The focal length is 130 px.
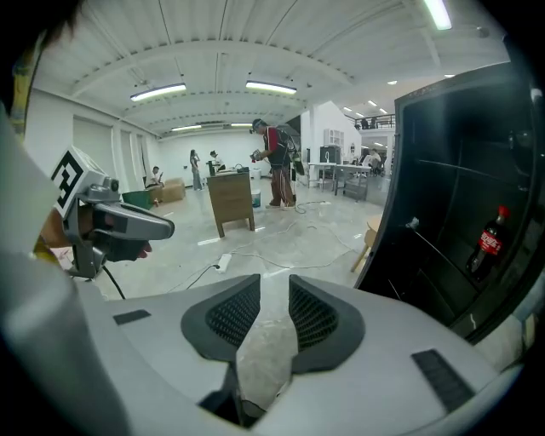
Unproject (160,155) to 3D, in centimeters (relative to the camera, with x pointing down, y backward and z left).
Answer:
(-258.7, -432.0, 497.1)

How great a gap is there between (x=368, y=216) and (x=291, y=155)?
5.232ft

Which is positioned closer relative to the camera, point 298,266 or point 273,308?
point 273,308

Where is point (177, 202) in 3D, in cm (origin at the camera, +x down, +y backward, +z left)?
(-34.6, -328.0, 281.3)

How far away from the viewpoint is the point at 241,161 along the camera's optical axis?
17.677ft

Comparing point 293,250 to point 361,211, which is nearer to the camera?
point 293,250

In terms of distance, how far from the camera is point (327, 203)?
2.449m

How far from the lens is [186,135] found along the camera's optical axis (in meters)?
4.420

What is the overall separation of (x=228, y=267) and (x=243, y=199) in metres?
0.747

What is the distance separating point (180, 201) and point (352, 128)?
6.976m

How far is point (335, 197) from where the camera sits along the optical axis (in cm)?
279.3

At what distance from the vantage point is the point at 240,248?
133.0 cm

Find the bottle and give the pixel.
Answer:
(487, 242)

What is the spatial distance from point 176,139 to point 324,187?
6.266m

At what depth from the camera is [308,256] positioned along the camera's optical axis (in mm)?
1158

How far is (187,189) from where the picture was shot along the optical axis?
498.3cm

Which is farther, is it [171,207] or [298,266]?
[171,207]

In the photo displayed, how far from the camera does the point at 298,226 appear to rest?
1706 mm
